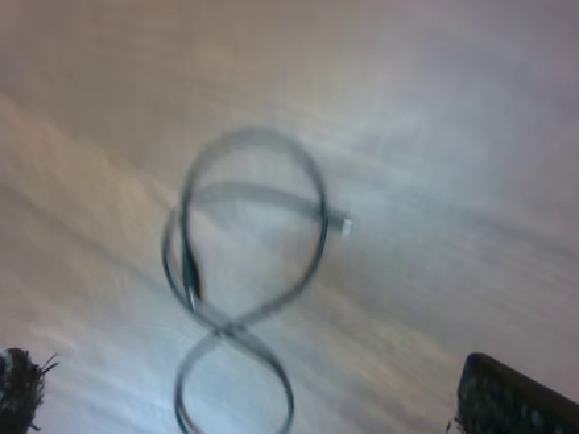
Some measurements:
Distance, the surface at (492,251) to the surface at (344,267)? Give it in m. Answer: 0.113 metres.
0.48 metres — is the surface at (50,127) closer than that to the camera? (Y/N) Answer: Y.
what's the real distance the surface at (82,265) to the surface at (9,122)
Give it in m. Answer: 0.151 metres.
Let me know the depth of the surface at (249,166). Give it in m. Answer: 0.358 metres.
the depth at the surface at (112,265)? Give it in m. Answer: 0.370 metres.
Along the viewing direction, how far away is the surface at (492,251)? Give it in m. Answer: 0.344 metres.
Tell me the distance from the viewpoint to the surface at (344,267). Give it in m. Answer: 0.353 metres.
